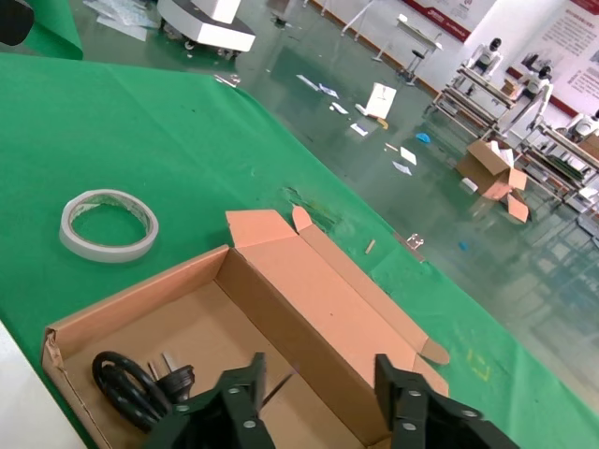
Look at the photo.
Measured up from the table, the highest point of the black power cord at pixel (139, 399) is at 19 millimetres.
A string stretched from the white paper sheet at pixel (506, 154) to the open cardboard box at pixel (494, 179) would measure 299 millimetres.
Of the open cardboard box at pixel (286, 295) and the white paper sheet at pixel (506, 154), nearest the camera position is the open cardboard box.
